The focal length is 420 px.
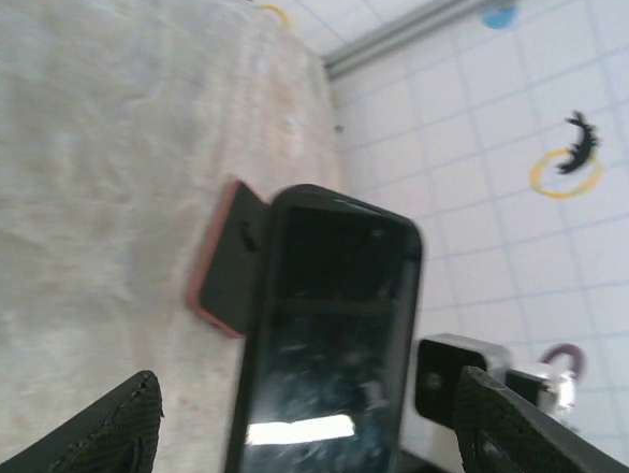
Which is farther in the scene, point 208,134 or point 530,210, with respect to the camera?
point 530,210

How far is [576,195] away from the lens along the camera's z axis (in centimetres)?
57.8

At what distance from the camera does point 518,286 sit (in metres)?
0.610

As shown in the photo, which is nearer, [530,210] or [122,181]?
[122,181]

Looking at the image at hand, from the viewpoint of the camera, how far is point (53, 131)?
0.926 feet

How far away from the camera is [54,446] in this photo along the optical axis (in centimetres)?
6.0

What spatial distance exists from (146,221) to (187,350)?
10.9 cm

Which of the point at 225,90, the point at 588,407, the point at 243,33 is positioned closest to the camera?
the point at 225,90

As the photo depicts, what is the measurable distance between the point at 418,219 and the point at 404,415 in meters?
0.548

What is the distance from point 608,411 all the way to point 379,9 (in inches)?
25.56

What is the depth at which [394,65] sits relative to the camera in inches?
28.11

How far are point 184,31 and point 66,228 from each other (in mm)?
253

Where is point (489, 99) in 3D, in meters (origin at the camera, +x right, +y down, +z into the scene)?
(0.262, -0.204, 0.637)

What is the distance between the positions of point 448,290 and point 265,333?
58.3 centimetres

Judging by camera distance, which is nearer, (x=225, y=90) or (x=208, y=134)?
(x=208, y=134)

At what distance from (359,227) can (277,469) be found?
0.268 ft

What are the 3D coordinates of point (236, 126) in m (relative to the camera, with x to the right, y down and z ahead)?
(-0.085, -0.120, 0.461)

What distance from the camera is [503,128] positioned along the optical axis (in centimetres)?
62.7

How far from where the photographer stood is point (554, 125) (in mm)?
593

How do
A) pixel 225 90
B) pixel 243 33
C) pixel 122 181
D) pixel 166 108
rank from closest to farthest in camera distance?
pixel 122 181
pixel 166 108
pixel 225 90
pixel 243 33

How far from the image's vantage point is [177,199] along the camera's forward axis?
1.196 feet

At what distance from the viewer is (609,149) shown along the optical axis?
0.560 m

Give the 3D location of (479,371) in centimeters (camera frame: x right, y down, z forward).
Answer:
(3.5, 2.8, 8.8)
